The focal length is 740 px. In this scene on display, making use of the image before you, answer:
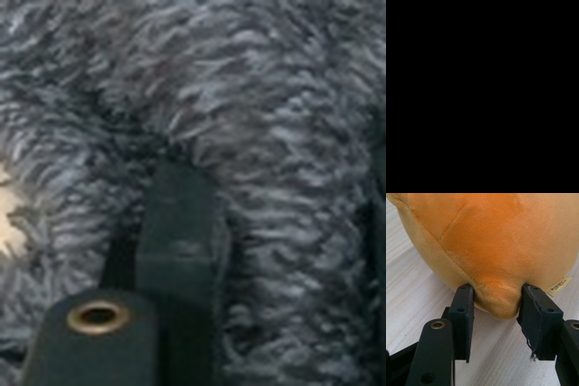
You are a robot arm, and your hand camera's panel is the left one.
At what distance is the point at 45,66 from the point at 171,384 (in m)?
0.042

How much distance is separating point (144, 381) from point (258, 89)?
3.7 centimetres

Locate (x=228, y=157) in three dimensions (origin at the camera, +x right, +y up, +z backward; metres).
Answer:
(0.004, 0.004, -0.084)

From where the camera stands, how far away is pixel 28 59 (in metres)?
0.091

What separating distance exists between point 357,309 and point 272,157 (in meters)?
0.019

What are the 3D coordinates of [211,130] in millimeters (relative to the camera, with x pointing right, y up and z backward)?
(2, 7, -85)

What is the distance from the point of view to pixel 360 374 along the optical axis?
0.079 meters

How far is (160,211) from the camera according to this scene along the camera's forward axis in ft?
0.260

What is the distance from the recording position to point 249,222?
0.270ft

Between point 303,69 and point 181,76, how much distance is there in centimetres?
1.4

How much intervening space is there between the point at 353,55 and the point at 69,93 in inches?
1.43

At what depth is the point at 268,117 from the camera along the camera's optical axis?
84 mm

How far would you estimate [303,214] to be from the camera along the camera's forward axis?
0.268 feet

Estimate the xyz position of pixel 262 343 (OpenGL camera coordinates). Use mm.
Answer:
(7, -16, -79)

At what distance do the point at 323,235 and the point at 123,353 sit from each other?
0.091 ft

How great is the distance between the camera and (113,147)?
0.291 feet

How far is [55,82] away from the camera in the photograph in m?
0.091

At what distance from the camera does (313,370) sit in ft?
0.255
